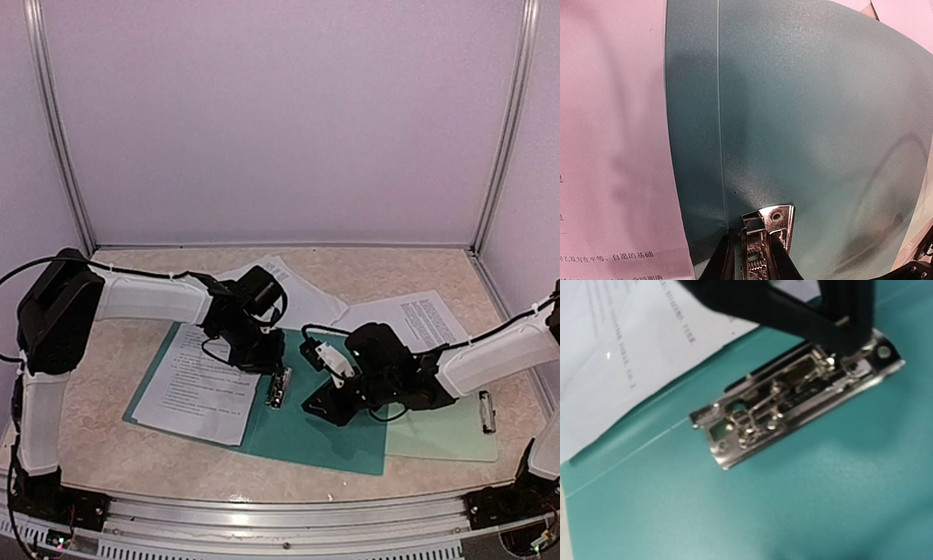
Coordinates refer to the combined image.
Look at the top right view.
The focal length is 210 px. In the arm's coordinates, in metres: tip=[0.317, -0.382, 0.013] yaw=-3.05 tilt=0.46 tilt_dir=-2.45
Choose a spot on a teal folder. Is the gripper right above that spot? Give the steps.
Teal folder: pixel (804, 116)
Going straight down, the gripper lands at: (747, 238)
Error right in the image ≈ 0.032 m
Error up in the image ≈ 0.059 m
Image right, in the arm's axes = (cos(yaw), sin(yaw)) = (cos(-3.05), sin(-3.05)) = (-0.996, -0.091)
Image up, in the arm's axes = (-sin(yaw), cos(yaw)) = (0.091, -0.996)
Move = error right × image right + error up × image up = 0.032 × (-0.996, -0.091) + 0.059 × (0.091, -0.996) = (-0.027, -0.062) m
Target = tip + move = (0.317, -0.382) + (-0.027, -0.062) = (0.290, -0.444) m
Distance to move = √((-0.027)² + (-0.062)²) = 0.068 m
Lined up (within 0.02 m)? 0.068 ≥ 0.02, so no
